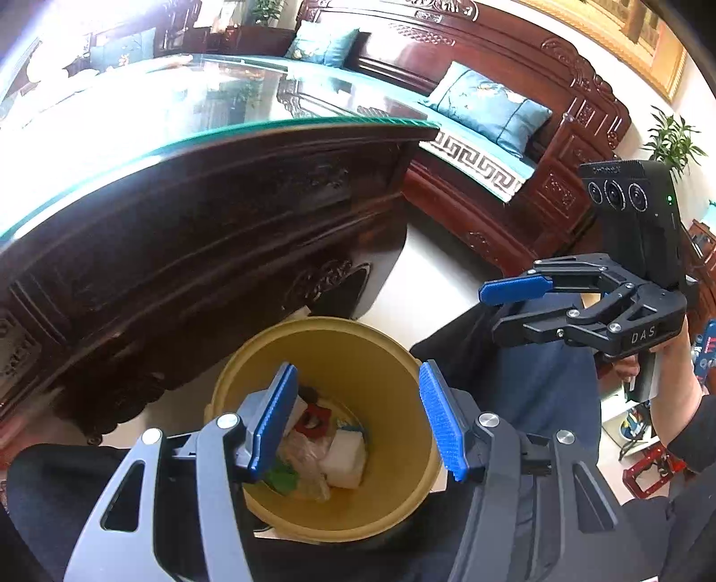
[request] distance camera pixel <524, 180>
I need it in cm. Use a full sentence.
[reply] The distance between the lens and pixel <524, 180> is 59.3 cm.
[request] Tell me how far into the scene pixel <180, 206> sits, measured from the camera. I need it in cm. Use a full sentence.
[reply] The camera sees pixel <180, 206> at a depth of 15.0 cm.
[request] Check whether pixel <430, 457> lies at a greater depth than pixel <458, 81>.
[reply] No
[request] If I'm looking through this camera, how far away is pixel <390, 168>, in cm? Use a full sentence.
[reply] Along the camera's viewing axis, pixel <390, 168> is 34.1 cm out.
